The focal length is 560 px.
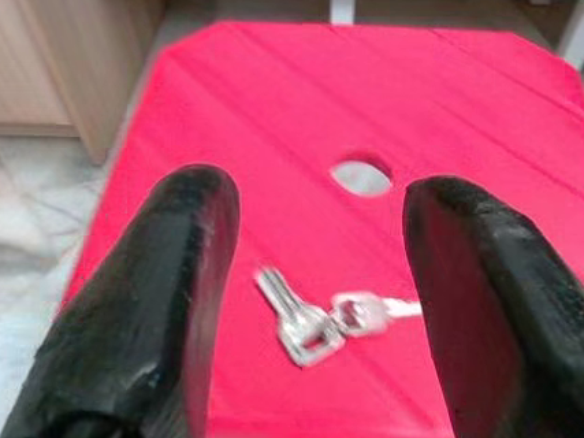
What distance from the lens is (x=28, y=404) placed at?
0.205 feet

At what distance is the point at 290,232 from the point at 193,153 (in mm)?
76

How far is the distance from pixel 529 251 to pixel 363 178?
8.27 inches

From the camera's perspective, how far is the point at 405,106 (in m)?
0.31

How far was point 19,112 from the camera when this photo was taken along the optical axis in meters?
0.80

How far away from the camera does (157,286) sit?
0.06 m

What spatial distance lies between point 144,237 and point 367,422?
16.3 centimetres

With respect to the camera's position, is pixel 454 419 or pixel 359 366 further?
pixel 359 366

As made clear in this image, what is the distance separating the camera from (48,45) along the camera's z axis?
0.69 metres

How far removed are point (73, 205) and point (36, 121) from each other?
0.14m

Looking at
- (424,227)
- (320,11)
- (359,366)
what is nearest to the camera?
(424,227)

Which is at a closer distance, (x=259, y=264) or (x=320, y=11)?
(x=259, y=264)

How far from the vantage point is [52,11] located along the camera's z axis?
695 mm

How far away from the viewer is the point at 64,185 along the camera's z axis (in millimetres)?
856

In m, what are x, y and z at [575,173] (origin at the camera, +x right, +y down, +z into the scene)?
(0.143, -0.023, 0.274)

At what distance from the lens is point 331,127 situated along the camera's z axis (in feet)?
0.97

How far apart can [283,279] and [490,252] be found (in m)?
0.17

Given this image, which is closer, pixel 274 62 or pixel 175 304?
pixel 175 304

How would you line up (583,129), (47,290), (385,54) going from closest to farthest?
(583,129), (385,54), (47,290)

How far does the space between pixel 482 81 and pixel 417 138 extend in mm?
65

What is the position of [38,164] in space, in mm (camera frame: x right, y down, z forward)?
(-408, -87, 884)

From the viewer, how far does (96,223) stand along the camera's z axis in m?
0.27

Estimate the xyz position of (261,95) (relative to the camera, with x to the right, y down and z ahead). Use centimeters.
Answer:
(-1.8, -7.2, 31.7)
